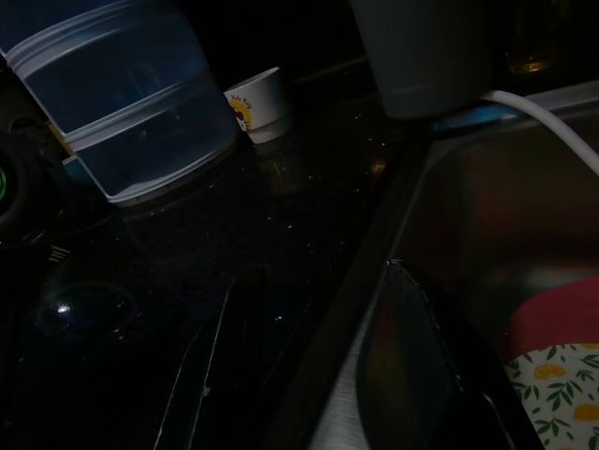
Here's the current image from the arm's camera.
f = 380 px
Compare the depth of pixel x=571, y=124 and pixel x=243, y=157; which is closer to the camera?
That's pixel x=571, y=124.

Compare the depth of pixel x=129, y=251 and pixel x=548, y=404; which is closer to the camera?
That's pixel x=548, y=404.

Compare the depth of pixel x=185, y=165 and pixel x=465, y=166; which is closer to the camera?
That's pixel x=465, y=166.

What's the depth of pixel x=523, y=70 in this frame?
About 37.0cm.

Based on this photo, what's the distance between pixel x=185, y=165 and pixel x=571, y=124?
I get 45.1cm.

